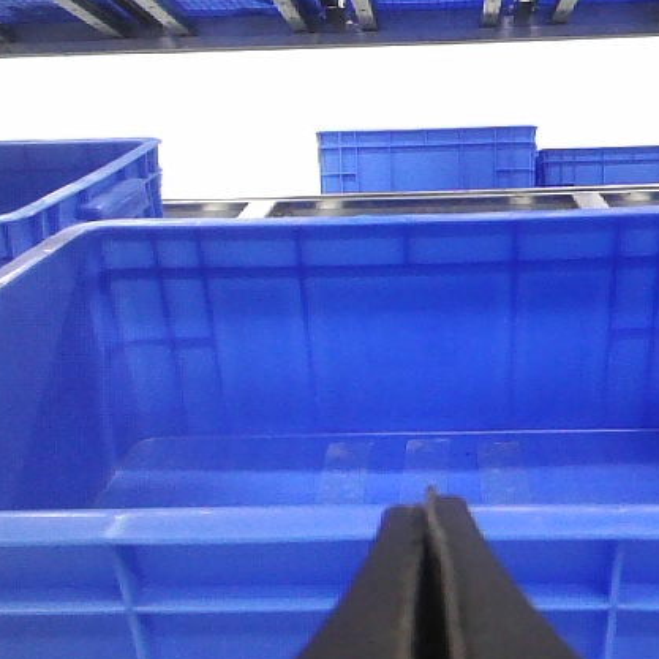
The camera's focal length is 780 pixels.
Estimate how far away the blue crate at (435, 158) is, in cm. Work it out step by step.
Real span ≈ 42.2 cm
Edges: (322, 162), (535, 157)
Span in the image = √((535 - 322)² + (162 - 157)²) = 213 px
Depth = focal length · real span / span in the image = 780 · 42.2 / 213 = 154.5 cm
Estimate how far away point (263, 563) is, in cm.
22.1
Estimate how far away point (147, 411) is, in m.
0.552
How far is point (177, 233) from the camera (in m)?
0.501
